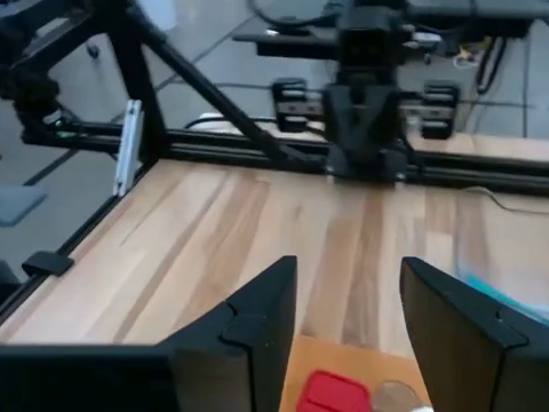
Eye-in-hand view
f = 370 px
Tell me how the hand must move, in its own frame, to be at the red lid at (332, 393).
0.002 meters right, 0.158 meters down and 0.103 meters forward.
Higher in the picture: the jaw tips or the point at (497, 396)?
The jaw tips.
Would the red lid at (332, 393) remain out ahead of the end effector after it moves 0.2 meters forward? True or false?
False.
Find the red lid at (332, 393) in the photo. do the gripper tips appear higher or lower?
Higher.
